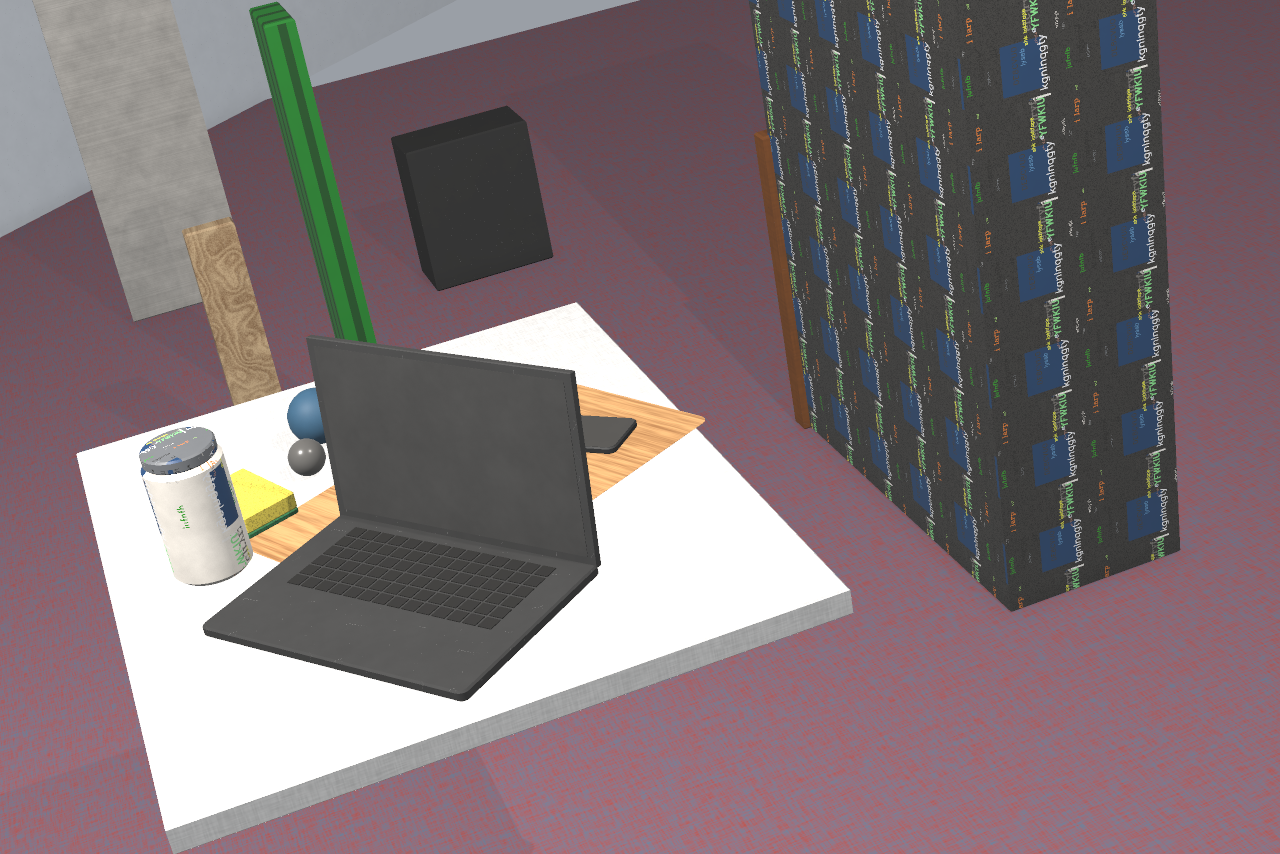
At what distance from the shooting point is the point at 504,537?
6.477 feet

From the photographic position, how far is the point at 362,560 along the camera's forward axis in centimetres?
200.3

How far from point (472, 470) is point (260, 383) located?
195.9 cm

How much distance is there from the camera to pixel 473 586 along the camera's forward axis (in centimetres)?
192.3

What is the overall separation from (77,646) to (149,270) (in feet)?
5.056

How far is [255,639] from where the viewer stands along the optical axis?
1.904 m

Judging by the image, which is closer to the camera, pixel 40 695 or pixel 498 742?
pixel 498 742

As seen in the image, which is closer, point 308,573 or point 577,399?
point 577,399

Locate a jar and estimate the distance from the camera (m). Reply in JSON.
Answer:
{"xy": [195, 506], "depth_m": 1.988}

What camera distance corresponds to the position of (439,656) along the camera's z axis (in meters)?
1.823

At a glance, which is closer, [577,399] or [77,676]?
[577,399]

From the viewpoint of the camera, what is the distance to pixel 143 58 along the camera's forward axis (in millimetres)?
4646

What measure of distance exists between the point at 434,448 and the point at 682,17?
4726 mm

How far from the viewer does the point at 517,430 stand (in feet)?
6.252

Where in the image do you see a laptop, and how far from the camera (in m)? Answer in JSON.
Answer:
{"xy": [431, 520], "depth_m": 2.024}

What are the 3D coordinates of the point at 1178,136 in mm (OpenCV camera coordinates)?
(1337, -721, 4833)

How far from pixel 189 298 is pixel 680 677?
2.262 m

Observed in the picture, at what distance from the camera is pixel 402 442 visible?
200.2 cm

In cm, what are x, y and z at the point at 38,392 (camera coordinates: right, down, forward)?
(-142.2, -8.2, 460.1)
